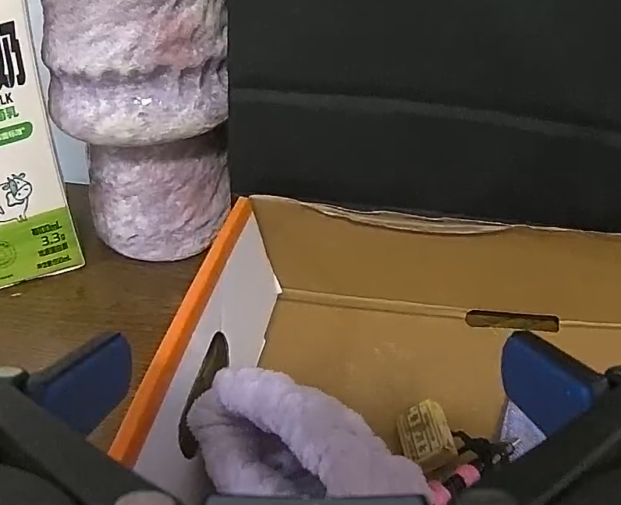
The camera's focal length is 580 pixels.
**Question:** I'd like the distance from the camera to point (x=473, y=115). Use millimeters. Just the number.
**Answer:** 280

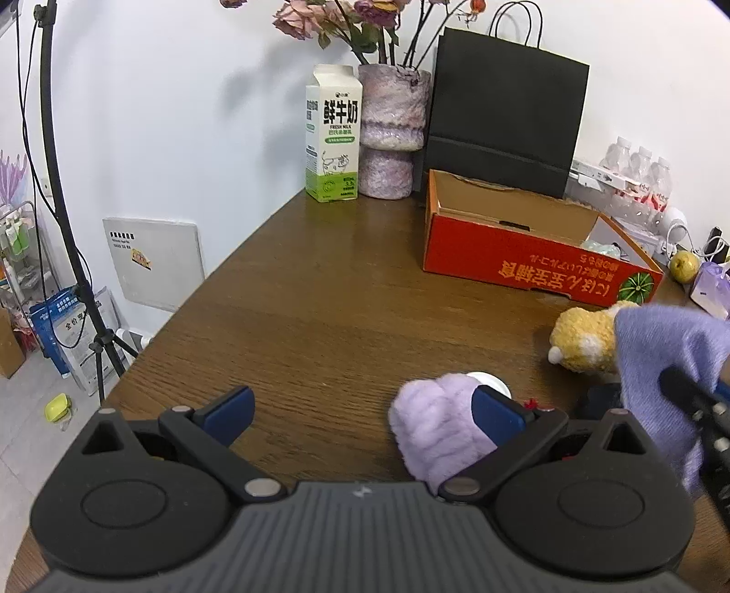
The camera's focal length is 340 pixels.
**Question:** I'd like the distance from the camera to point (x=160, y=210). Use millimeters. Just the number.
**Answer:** 804

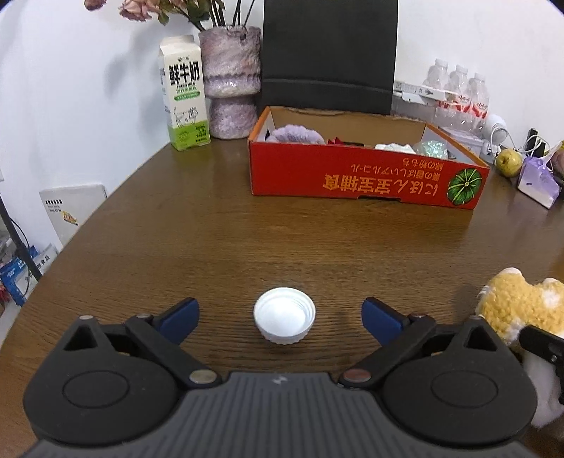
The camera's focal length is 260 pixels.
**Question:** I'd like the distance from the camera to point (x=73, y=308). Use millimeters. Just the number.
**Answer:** 175

